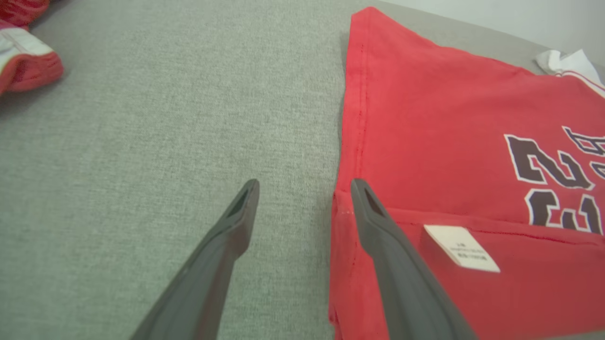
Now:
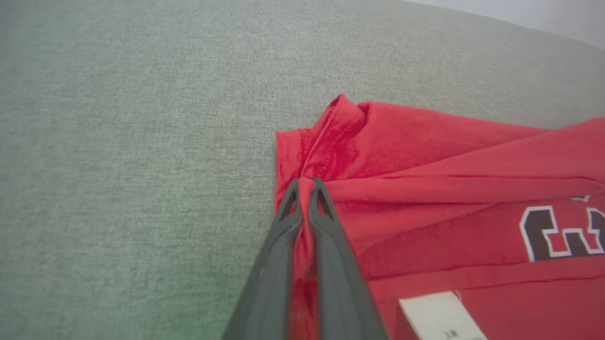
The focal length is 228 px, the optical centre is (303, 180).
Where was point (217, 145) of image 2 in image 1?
[293, 109]
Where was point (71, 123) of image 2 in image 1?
[185, 82]
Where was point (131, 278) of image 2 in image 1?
[235, 190]
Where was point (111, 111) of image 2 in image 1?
[214, 77]
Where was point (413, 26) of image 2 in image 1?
[443, 37]
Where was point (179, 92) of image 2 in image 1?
[263, 69]
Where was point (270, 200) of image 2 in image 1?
[331, 151]
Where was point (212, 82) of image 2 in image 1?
[287, 64]
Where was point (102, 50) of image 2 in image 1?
[201, 32]
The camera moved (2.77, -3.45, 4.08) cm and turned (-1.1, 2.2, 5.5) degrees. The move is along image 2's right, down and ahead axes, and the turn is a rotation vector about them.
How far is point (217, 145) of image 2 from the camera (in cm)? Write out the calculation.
Match in image 1: (293, 109)
Lens distortion: small
Without the rotation = (293, 109) rotated by (1.1, -2.2, -5.5) degrees = (277, 106)
Shift in x = 277 - 217 = 60 px
Pixels from centre = 277 - 303 = -26 px
Depth = (focal length · move right - pixels from centre · move ahead) / shift = (228 · 2.77 - (-26) · 4.08) / 60 = (631.56 - (-106.08)) / 60 = 737.64 / 60 = 12.3 cm
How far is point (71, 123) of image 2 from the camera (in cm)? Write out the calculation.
Match in image 1: (185, 82)
Lens distortion: too large to triangulate
Depth ≈ 11.7 cm
